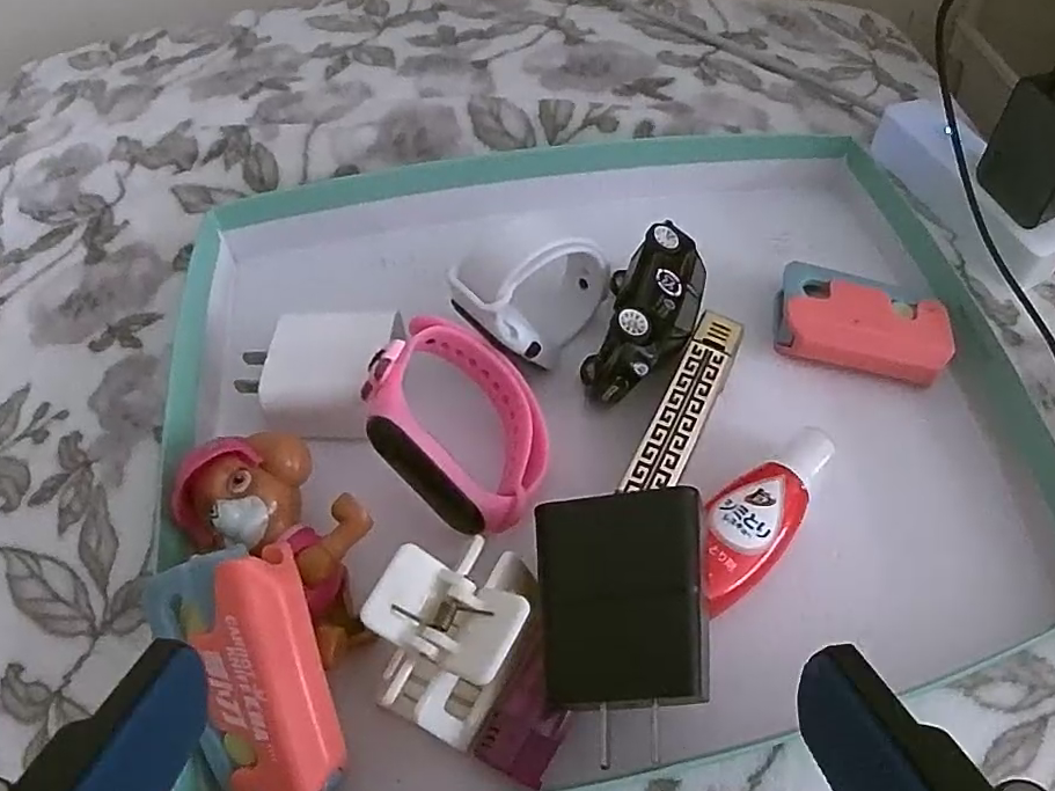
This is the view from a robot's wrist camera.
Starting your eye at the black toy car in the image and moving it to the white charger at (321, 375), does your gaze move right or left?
left
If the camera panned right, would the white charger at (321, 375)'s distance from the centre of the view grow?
yes
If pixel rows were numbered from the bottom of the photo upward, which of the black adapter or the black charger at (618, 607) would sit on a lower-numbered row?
the black charger
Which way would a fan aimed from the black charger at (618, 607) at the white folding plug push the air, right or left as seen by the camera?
left
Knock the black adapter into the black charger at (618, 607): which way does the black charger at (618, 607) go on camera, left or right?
left
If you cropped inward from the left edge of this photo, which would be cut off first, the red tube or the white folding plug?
the white folding plug
